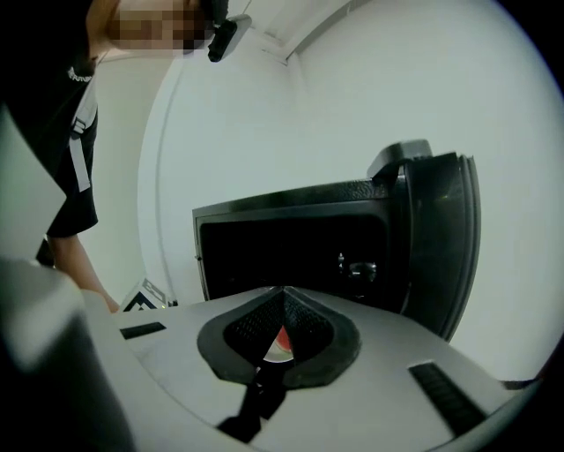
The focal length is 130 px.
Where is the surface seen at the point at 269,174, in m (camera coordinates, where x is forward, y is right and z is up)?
(0.823, -0.087, 0.317)

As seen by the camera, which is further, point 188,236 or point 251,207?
point 188,236

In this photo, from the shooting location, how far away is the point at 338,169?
2.595 feet

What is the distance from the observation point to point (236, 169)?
70.6 centimetres

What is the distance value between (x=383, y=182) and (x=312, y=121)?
3.540 feet

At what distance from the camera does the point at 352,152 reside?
2.304 feet

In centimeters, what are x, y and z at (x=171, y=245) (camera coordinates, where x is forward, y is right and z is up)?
(52.3, -53.2, -10.6)

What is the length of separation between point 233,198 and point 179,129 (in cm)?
49.8

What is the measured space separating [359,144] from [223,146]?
0.795 m

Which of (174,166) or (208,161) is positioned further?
(208,161)

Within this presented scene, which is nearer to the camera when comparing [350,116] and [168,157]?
[168,157]

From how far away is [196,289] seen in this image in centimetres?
57.5

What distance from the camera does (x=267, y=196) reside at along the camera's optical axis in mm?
169

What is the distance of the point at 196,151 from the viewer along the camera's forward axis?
1.907ft

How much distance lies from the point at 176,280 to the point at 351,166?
45.24 inches

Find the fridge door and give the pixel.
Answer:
(436, 239)

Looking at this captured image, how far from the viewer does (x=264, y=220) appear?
0.577 feet

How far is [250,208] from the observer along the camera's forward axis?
18.5cm
